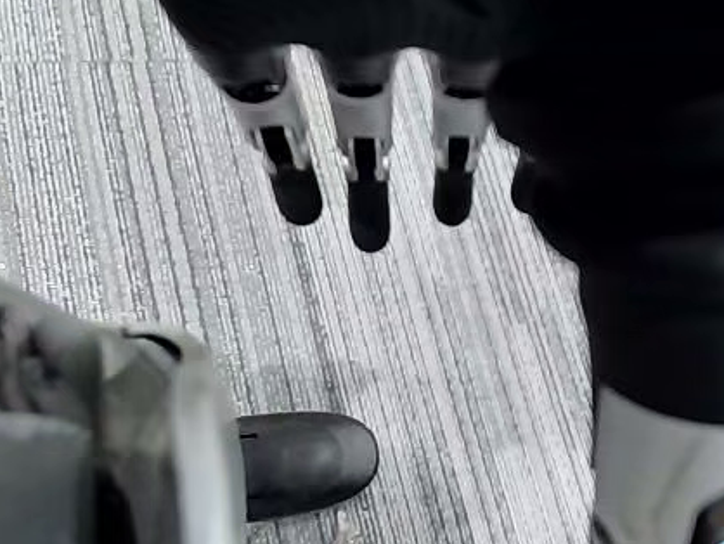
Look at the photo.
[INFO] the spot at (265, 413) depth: 0.360 metres
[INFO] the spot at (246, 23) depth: 0.072 metres
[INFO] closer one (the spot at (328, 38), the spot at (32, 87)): the spot at (328, 38)
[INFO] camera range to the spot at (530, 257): 0.450 metres
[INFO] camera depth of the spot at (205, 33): 0.076 metres
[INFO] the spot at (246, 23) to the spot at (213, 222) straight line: 0.348 metres
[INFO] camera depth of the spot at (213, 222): 0.407 metres
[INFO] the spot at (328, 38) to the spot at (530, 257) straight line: 0.408 metres
